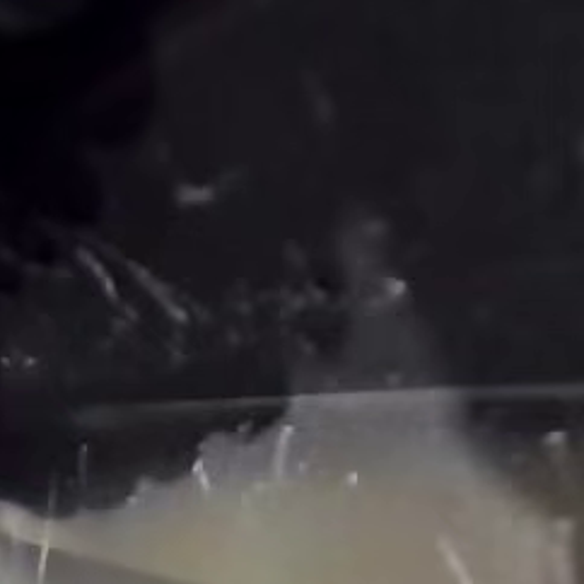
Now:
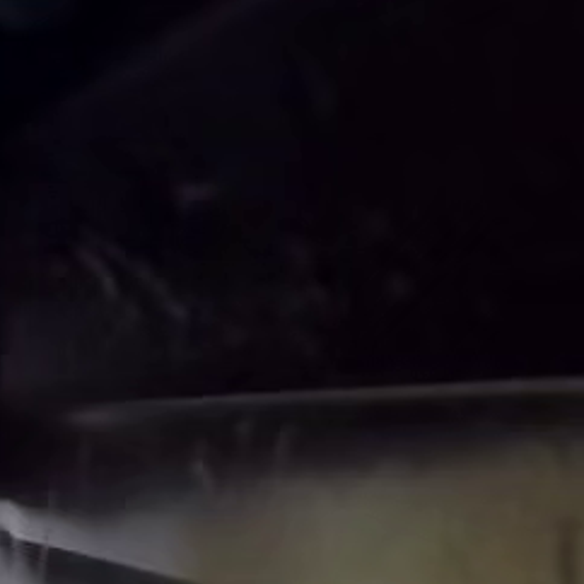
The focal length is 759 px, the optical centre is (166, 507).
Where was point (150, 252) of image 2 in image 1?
on the gripper
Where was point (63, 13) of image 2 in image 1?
on the gripper
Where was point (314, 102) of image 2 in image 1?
on the gripper
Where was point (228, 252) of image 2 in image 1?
on the gripper
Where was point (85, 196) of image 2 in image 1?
on the gripper
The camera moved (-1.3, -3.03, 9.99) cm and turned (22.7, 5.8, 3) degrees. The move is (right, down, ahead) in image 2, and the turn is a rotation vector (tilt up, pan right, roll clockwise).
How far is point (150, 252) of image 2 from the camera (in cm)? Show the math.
Same point in image 1: it moves with the camera, so can't triangulate
Depth ≈ 11.1 cm
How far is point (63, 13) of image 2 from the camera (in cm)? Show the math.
Same point in image 1: it moves with the camera, so can't triangulate
Depth ≈ 8.1 cm
